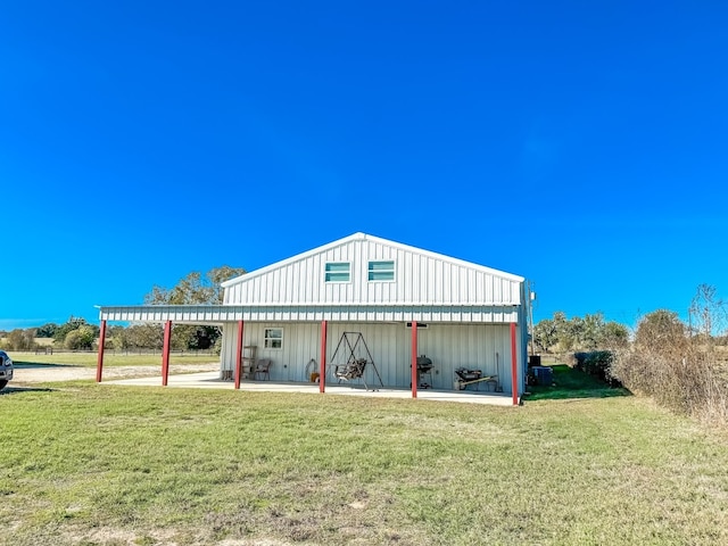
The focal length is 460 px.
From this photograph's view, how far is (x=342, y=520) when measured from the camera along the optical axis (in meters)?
3.55

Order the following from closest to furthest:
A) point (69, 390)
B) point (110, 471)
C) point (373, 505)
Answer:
point (373, 505) → point (110, 471) → point (69, 390)

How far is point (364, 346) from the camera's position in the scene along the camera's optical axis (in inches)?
618

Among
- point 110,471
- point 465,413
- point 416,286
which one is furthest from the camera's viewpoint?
point 416,286

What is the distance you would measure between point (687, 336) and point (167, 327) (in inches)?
537

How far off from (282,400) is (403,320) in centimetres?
390

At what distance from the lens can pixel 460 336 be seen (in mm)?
14766

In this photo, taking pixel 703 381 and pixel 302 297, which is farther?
pixel 302 297

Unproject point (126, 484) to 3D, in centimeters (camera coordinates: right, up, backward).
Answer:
(-224, -199, -434)

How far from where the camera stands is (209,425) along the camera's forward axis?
7.43 metres

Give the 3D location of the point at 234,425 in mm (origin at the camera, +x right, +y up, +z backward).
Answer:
(-2095, -2483, -7453)

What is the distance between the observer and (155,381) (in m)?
15.0

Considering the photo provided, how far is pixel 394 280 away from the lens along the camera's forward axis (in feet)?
49.3

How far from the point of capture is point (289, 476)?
4727 millimetres

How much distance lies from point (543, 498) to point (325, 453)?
2.65 m

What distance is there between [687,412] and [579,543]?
7.28 metres

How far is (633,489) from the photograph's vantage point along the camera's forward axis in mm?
4320

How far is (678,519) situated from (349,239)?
12.8 m

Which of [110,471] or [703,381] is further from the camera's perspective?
[703,381]

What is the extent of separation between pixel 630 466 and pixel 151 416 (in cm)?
745

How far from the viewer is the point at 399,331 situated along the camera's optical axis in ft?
50.4

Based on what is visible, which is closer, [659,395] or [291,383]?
[659,395]

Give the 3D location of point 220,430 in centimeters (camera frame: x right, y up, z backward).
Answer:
(-221, -242, -704)
